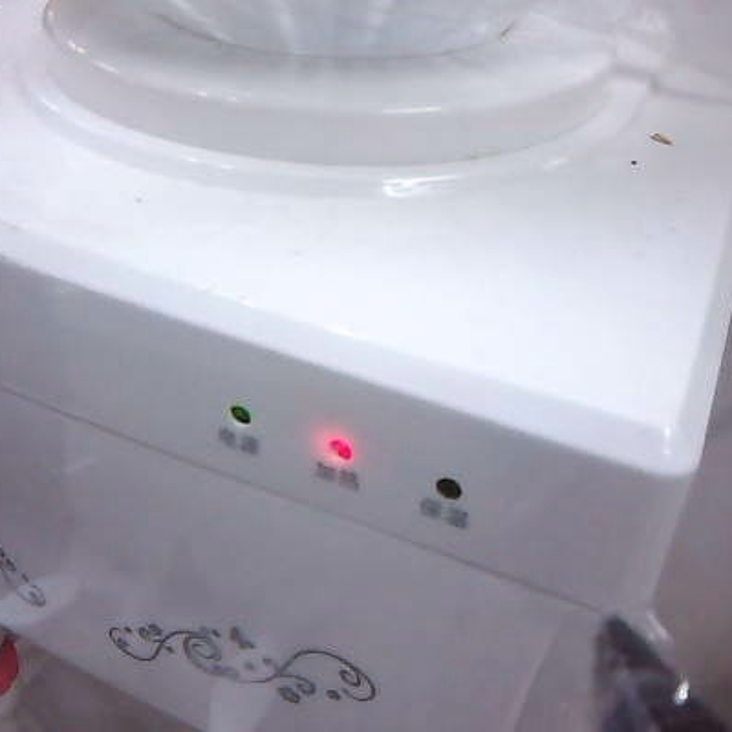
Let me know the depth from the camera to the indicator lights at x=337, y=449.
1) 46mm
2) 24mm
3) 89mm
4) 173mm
4

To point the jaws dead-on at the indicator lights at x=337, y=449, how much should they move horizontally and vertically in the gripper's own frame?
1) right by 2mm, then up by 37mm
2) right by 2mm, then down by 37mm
2

